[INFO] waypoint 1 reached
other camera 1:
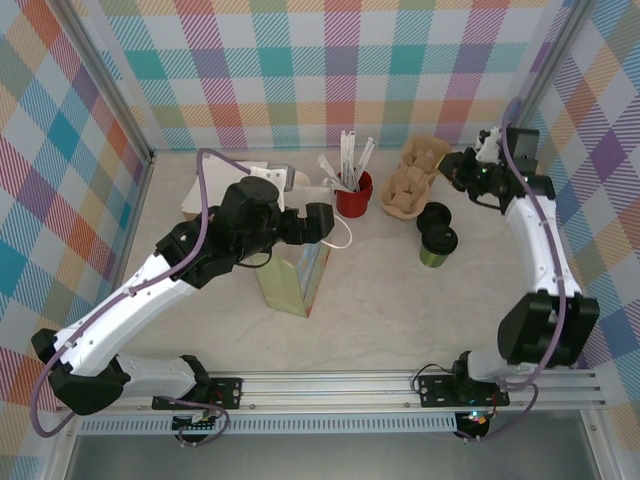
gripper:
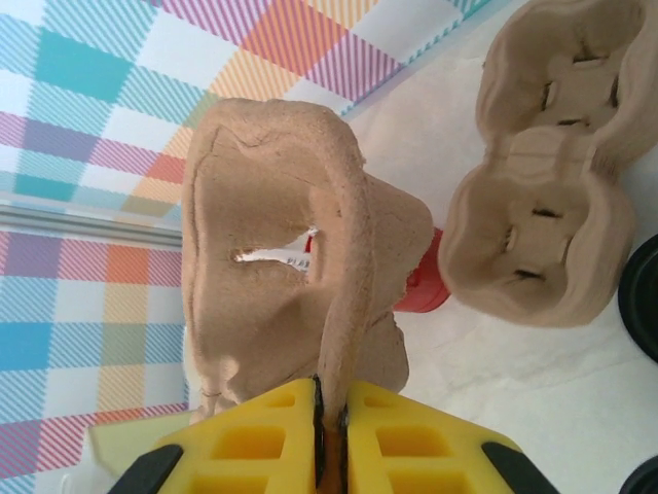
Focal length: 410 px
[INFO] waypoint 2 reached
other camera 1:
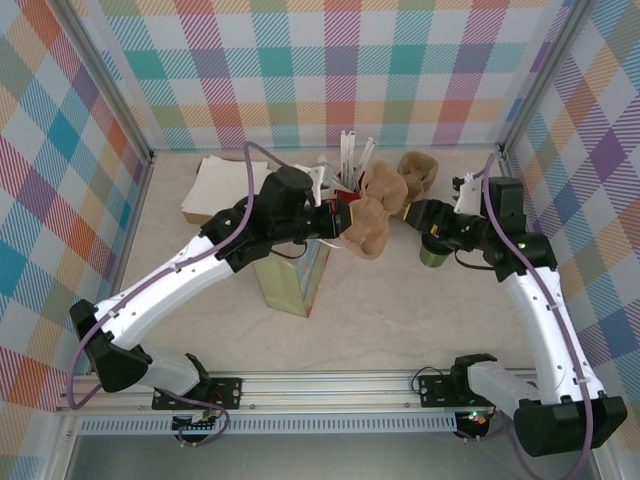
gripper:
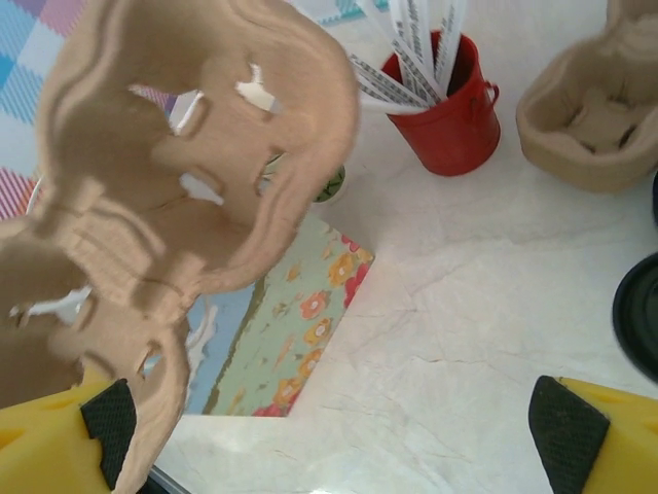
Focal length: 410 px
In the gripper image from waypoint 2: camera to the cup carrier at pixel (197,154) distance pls Estimated at 17.7 cm.
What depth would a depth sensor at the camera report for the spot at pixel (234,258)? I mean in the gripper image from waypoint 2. Approximately 14.1 cm.
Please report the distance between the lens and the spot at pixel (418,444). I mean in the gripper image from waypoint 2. Looks like 37.4 cm.
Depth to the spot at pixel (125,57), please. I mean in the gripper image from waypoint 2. Depth: 14.4 cm.
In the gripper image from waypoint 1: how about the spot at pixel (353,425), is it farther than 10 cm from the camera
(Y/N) N
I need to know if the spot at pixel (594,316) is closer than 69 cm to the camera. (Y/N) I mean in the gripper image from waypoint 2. Y
